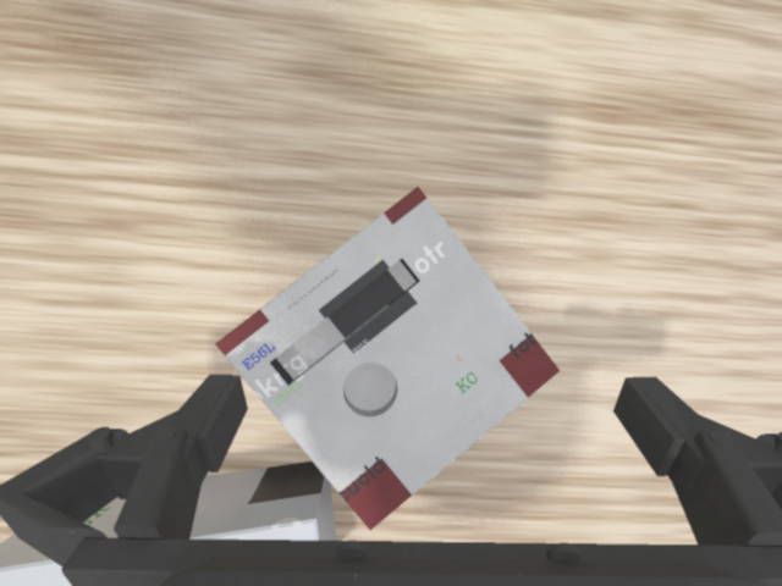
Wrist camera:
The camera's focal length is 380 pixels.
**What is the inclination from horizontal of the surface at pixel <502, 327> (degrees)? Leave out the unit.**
0

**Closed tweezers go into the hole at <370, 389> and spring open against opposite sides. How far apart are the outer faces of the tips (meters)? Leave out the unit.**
0.02

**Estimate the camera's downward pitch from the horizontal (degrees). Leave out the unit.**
85

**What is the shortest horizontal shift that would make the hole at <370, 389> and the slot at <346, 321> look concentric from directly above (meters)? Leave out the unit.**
0.03

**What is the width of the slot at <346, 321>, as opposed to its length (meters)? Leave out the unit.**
0.01

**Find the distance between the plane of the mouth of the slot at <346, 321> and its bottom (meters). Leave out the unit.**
0.01

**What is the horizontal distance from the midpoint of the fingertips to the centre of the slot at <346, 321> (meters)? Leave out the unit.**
0.03

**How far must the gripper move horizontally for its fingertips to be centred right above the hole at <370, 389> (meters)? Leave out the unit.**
0.02

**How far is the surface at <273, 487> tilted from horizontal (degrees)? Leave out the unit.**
90

